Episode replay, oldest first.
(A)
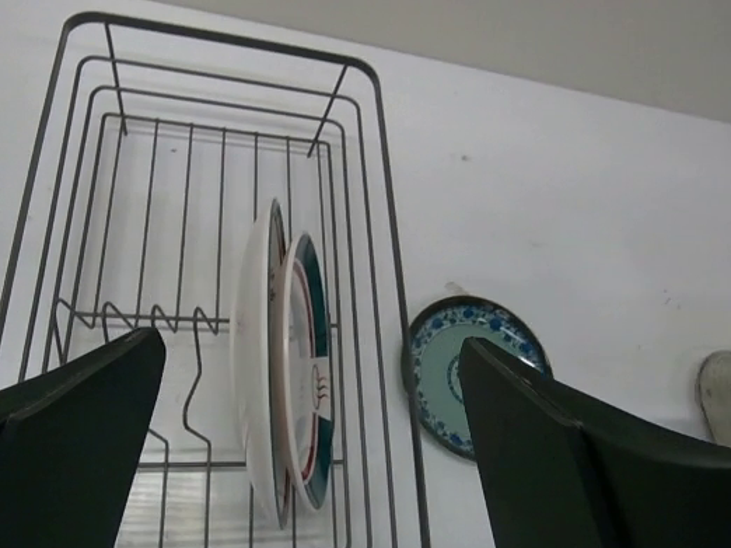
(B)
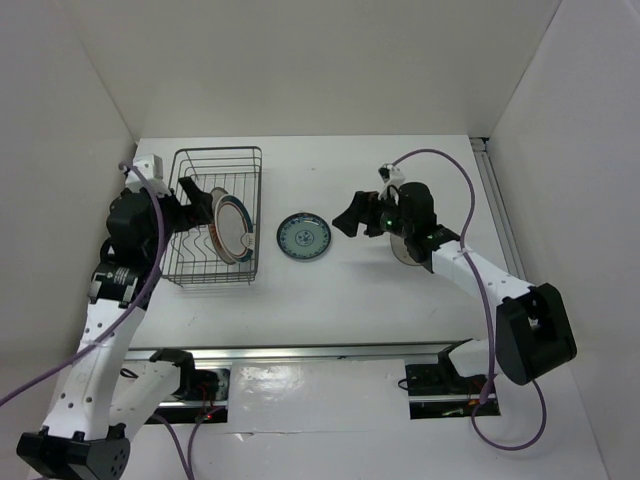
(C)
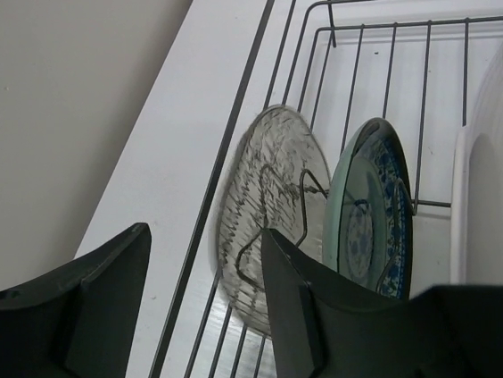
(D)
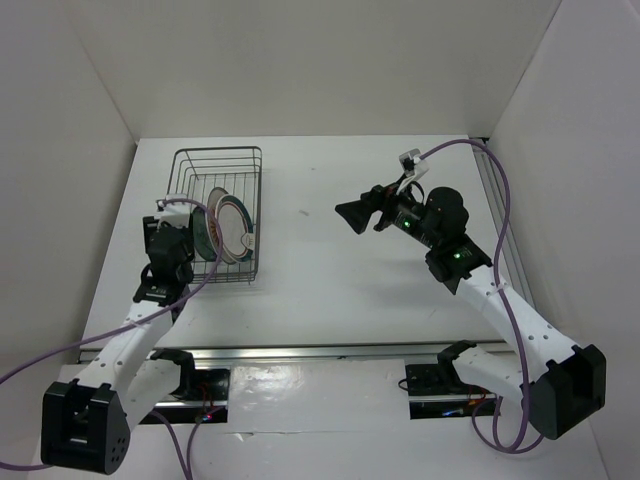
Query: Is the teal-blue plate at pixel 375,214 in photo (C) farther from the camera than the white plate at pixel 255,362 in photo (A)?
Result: no
